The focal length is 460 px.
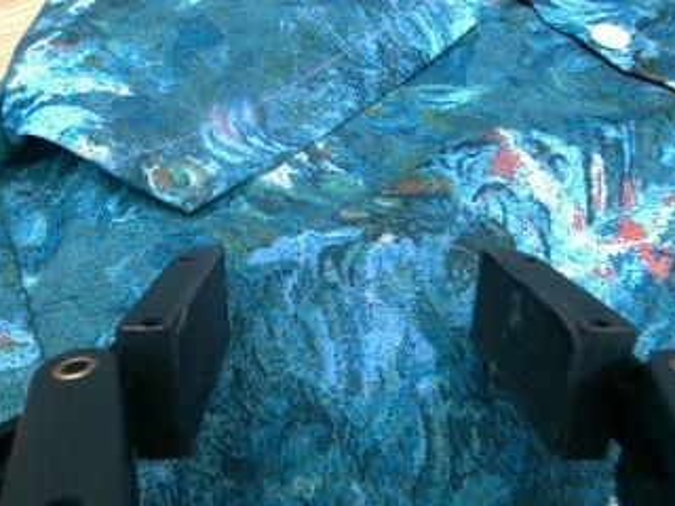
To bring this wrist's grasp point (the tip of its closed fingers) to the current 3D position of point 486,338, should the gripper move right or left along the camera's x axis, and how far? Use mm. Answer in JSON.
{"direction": "right", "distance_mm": 27}

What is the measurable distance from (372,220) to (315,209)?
0.050 feet

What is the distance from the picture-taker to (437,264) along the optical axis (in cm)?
10.4

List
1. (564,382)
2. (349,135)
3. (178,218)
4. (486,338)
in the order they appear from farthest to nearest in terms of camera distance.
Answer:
(349,135), (178,218), (486,338), (564,382)

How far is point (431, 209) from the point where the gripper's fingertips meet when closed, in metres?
0.03

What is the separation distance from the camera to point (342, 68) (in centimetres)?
15.3

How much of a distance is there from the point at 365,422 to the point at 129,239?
69 mm

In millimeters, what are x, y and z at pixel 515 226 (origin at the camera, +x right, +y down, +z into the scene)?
(43, -6, 114)

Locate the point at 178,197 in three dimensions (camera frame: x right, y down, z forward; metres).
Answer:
(-0.040, -0.014, 0.112)

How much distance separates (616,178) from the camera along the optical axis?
126mm

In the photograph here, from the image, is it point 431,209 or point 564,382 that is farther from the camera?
point 431,209

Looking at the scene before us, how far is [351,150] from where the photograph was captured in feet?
0.44

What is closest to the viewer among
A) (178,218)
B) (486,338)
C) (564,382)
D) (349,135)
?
(564,382)

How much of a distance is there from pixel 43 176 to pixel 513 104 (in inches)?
5.59

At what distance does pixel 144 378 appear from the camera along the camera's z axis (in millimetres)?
66

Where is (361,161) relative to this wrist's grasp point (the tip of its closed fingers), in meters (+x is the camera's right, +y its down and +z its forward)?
(0.005, -0.034, 0.016)

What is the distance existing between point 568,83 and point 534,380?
12.1cm

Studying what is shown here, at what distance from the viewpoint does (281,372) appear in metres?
0.09

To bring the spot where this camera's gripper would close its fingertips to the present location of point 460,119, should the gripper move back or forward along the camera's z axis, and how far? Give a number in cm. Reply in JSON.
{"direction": "forward", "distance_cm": 2.7}

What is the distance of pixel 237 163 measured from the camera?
124mm

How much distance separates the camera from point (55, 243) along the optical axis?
0.349 feet

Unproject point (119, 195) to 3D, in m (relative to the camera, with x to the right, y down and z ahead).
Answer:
(-0.056, -0.015, 0.115)

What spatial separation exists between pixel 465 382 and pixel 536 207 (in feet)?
0.17

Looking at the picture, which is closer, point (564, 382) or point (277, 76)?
point (564, 382)

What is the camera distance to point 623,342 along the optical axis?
2.69 inches

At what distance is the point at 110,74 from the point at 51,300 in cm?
7.9
